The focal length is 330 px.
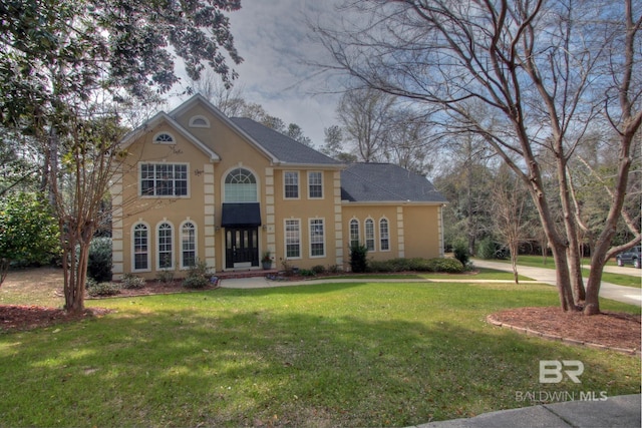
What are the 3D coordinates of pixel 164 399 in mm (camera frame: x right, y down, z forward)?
(-1797, 2124, 3783)

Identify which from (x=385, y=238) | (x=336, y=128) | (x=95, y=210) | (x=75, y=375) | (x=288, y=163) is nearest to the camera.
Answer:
(x=75, y=375)

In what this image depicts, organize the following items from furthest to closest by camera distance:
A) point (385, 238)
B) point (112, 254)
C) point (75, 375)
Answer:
point (385, 238)
point (112, 254)
point (75, 375)

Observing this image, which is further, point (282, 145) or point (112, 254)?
point (282, 145)

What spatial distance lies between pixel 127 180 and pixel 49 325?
8.81 m

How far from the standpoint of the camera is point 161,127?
15117 mm

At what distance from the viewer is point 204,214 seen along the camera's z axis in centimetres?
1573

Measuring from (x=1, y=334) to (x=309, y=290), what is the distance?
8.22 metres

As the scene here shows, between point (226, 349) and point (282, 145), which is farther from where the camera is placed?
point (282, 145)

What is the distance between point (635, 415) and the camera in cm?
351

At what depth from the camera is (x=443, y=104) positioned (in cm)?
759

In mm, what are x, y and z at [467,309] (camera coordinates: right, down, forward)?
(3904, 2532, 8781)

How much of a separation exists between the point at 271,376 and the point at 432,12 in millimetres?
7523

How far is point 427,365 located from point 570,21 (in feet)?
24.9

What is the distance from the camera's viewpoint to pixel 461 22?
7.05m

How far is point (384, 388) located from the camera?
13.4ft

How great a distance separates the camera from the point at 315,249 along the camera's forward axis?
18.2 m

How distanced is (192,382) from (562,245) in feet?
26.7

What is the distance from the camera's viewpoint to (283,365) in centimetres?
475

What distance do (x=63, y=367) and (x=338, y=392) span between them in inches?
156

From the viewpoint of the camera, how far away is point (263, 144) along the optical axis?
18.4 meters

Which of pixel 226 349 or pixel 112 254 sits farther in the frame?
pixel 112 254

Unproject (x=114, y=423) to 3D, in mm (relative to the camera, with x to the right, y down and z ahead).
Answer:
(-2092, 2127, 3354)
